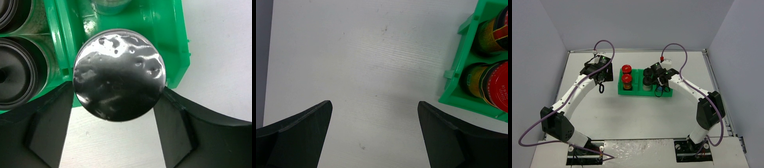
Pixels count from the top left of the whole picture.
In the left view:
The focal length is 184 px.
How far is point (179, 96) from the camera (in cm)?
10.5
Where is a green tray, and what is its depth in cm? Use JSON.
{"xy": [171, 19], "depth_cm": 18.6}
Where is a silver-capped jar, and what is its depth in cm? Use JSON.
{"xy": [120, 75], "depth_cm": 10.8}
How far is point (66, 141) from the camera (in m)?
0.276
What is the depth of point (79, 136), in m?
0.276
